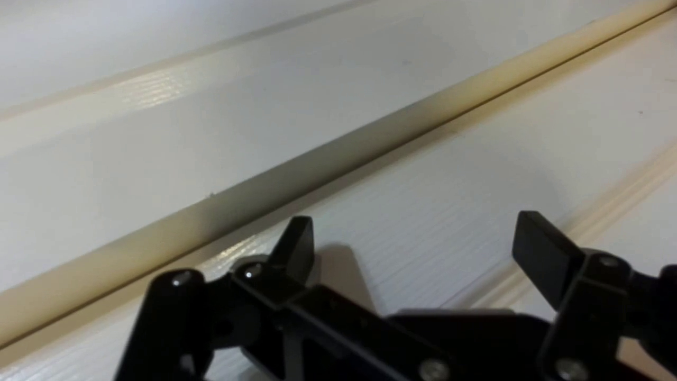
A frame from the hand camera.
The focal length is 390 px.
Is the door at pixel [422, 211] in excess of 20 in from the lens? Return a boolean. Answer: False
Is pixel [102, 114] in excess of 3 in from the lens? Return a boolean. Answer: True
Is pixel [291, 298] in excess of 2.7 in from the lens? Return a boolean. Answer: True
Is pixel [474, 220] in excess of 9 in from the lens? Return a boolean. Answer: False
Is pixel [161, 147] in excess of 10 in from the lens? Return a boolean. Answer: False
